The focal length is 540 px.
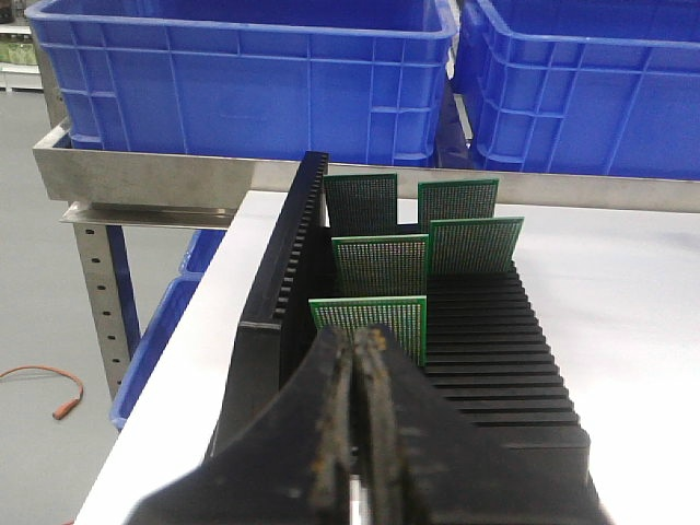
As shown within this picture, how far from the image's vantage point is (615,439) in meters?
0.320

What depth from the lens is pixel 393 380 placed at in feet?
0.288

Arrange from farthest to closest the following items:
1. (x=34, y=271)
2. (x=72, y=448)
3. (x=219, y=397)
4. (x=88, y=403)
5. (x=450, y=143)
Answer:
(x=34, y=271) → (x=88, y=403) → (x=72, y=448) → (x=450, y=143) → (x=219, y=397)

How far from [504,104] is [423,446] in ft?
1.749

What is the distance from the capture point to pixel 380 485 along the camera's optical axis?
0.075 metres

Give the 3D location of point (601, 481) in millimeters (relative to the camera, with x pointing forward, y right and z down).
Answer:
(296, 136, 131)

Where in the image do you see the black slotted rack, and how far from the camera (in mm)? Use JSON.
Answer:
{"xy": [496, 351], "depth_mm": 333}

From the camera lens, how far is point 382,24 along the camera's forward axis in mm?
784

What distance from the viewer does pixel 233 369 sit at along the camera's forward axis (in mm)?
261

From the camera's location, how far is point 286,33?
0.508 m

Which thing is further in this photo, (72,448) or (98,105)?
(72,448)

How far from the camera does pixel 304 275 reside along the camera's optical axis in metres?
0.324

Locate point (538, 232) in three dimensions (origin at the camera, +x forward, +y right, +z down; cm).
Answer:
(54.4, 18.9, -0.8)

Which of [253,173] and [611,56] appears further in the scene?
[253,173]

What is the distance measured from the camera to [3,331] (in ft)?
4.543

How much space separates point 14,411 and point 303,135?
1018mm

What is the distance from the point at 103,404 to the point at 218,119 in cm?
89.1

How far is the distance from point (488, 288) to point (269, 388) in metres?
0.194
